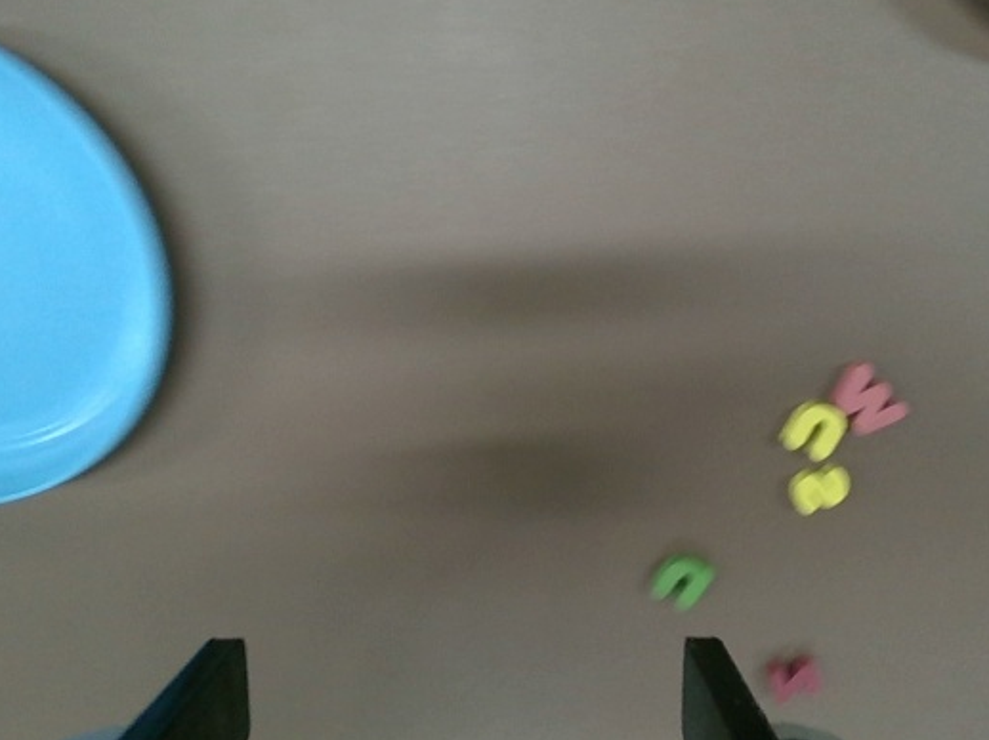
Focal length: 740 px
What is the depth value of the blue plate @ (35, 308)?
(1) 19.1 cm (2) 31.5 cm
Answer:
(2)
In this wrist-cam shot, should you move up or down to point straight at the blue plate @ (35, 308)?
(1) up (2) down
Answer:
(1)
In which lateral direction, left or right, does the blue plate @ (35, 308) sit relative to the gripper?
(1) left (2) right
Answer:
(1)
